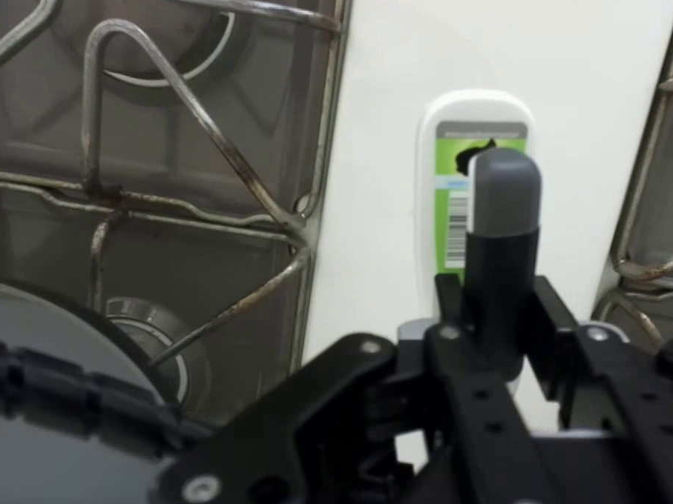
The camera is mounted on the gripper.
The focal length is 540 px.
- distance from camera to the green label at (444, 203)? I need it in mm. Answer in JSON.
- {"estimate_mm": 184}
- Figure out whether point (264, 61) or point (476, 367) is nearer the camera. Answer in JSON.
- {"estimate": "point (476, 367)"}
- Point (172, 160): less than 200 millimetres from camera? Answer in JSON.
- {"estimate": false}
